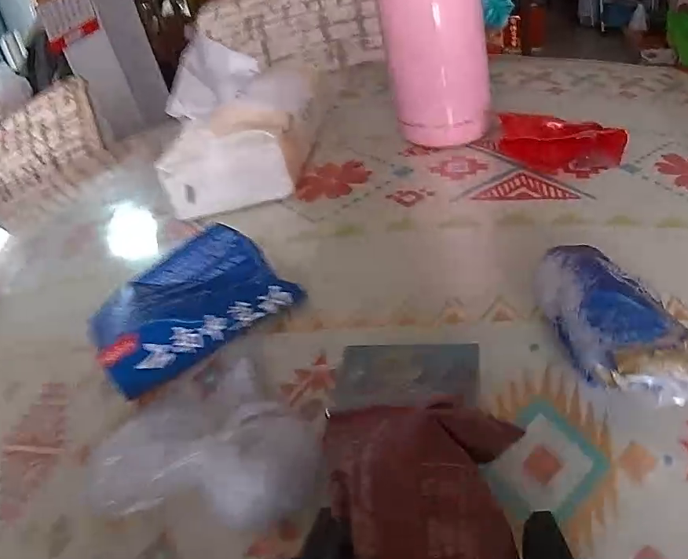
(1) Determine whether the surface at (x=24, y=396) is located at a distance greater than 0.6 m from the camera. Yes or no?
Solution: No.
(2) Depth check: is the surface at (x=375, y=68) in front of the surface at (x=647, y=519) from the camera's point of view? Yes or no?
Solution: No.
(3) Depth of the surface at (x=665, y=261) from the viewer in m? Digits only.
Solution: 0.207
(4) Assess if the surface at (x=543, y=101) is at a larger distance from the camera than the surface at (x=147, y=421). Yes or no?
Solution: Yes.
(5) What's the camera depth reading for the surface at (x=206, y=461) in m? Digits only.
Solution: 0.164
